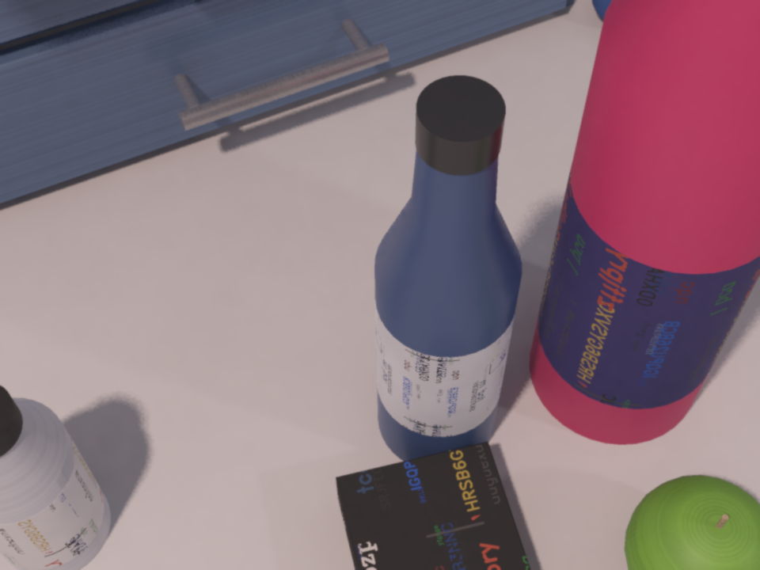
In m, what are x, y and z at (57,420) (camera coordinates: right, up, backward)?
(-0.137, -0.058, -0.453)

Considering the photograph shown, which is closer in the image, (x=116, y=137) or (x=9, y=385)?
(x=9, y=385)

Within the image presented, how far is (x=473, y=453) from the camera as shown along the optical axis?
50.6 cm

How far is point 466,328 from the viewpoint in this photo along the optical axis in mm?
417

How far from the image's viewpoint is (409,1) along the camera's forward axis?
629 millimetres

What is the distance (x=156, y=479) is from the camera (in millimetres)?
530

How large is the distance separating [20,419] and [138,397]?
131mm

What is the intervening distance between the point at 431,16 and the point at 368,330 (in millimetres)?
204

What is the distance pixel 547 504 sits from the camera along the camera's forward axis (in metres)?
0.521

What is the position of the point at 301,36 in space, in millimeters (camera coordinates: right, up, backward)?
(-45, 143, -612)

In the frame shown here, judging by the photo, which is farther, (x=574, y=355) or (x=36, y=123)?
(x=36, y=123)

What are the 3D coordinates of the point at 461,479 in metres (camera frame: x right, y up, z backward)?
(0.038, -0.091, -0.498)

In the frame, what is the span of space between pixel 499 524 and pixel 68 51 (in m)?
0.321

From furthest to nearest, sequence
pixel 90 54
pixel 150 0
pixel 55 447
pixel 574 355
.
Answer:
1. pixel 150 0
2. pixel 90 54
3. pixel 574 355
4. pixel 55 447

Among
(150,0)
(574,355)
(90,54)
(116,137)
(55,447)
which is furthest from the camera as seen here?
(150,0)

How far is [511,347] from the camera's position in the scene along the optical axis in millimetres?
570

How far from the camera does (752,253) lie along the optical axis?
0.406 m

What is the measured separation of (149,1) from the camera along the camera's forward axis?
701mm

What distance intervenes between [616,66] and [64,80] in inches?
12.63

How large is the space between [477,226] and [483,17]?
31.8cm

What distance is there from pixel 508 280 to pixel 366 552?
0.487 ft

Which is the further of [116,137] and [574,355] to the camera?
[116,137]

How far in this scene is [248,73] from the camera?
617 mm
